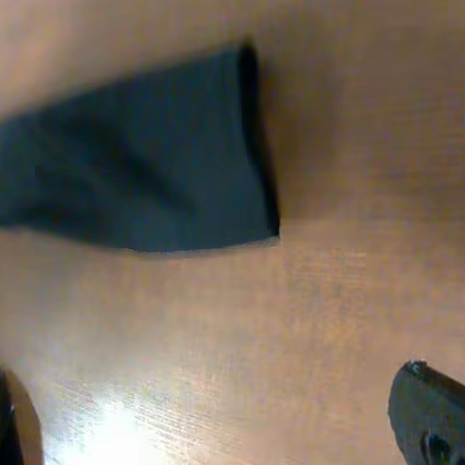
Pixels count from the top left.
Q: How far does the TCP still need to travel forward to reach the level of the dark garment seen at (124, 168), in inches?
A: 5.7
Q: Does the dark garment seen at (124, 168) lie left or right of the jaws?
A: left
